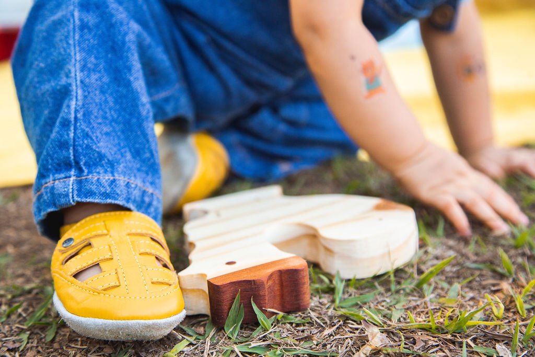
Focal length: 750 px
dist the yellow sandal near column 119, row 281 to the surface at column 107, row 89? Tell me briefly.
Straight line: 11.7 cm.

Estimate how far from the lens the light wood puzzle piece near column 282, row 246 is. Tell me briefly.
It's about 45.2 cm away.

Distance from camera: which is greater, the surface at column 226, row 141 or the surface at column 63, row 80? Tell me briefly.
The surface at column 226, row 141 is farther.

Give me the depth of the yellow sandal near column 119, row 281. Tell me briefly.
Depth: 37.0 cm.

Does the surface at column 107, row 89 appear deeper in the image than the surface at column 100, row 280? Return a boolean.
True

